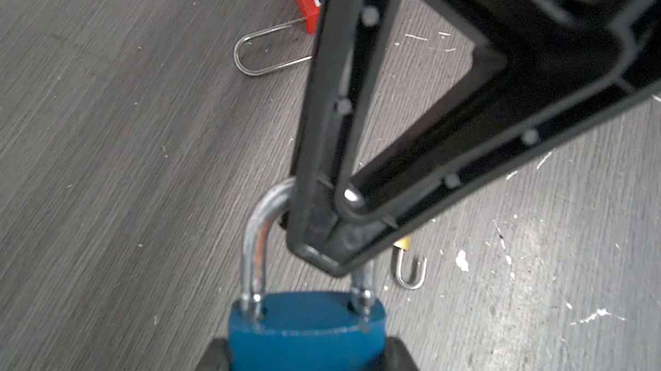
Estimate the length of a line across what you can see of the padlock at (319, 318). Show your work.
Actual span ≈ 3.7 cm
Opposite edges: (229, 318), (385, 318)
Span in the image = 385 − 229 = 156 px
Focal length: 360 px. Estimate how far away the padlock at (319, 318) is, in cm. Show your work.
Distance = focal length × actual span ÷ span in the image = 360 × 3.7 ÷ 156 = 8.5 cm
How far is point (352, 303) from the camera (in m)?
0.088
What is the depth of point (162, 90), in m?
0.264
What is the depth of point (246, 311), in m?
0.086
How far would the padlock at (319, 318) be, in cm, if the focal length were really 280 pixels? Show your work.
Distance = focal length × actual span ÷ span in the image = 280 × 3.7 ÷ 156 = 6.6 cm
